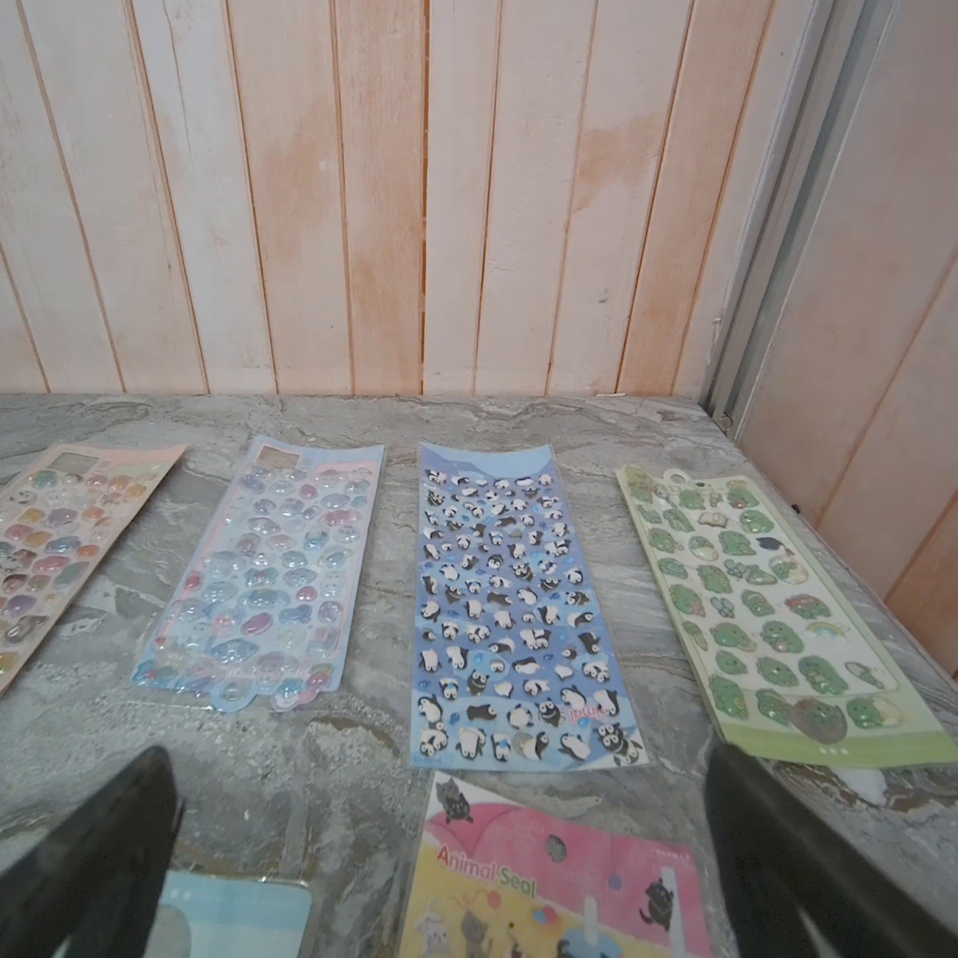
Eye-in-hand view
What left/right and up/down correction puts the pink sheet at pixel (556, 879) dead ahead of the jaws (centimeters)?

3.8 cm to the right and 11.2 cm down

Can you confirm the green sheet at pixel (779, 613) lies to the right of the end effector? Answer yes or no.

yes

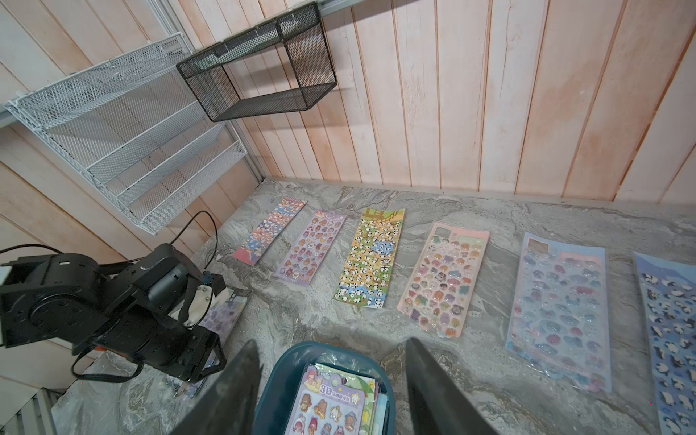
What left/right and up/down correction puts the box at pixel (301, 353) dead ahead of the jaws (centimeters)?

4.9 cm to the left and 23.7 cm down

